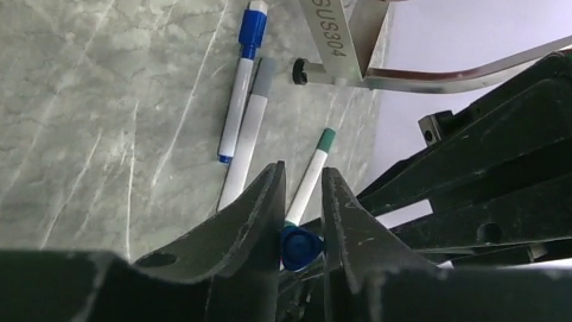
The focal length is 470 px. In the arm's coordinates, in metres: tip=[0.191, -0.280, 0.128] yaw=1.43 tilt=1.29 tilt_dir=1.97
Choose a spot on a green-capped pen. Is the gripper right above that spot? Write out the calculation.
Green-capped pen: at (310, 175)
Spot straight below the gripper: (37, 129)
Error right in the image ~ 0.263 m
Error up in the image ~ -0.144 m
Image right, in the arm's axes = (cos(yaw), sin(yaw)) = (cos(1.43), sin(1.43)) = (0.140, 0.990)
Image up, in the arm's axes = (-sin(yaw), cos(yaw)) = (-0.990, 0.140)
Move = error right * image right + error up * image up = 0.263 * (0.140, 0.990) + (-0.144) * (-0.990, 0.140) = (0.179, 0.240) m
New position = tip + move = (0.191, -0.280) + (0.179, 0.240) = (0.370, -0.040) m
Distance to move = sqrt(0.179**2 + 0.240**2) = 0.299 m
Lined up (within 0.02 m)? 0.299 >= 0.02, so no
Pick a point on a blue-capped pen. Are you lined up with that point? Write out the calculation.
Blue-capped pen: at (240, 82)
Spot straight below the gripper: (37, 129)
Error right in the image ~ 0.142 m
Error up in the image ~ -0.016 m (as if seen from straight overhead; perspective puts the point's pixel above the landing spot)
Image right, in the arm's axes = (cos(yaw), sin(yaw)) = (cos(1.43), sin(1.43)) = (0.140, 0.990)
Image up, in the arm's axes = (-sin(yaw), cos(yaw)) = (-0.990, 0.140)
Move = error right * image right + error up * image up = 0.142 * (0.140, 0.990) + (-0.016) * (-0.990, 0.140) = (0.036, 0.138) m
New position = tip + move = (0.191, -0.280) + (0.036, 0.138) = (0.227, -0.142) m
Distance to move = sqrt(0.036**2 + 0.138**2) = 0.143 m
Lined up (within 0.02 m)? 0.143 >= 0.02, so no
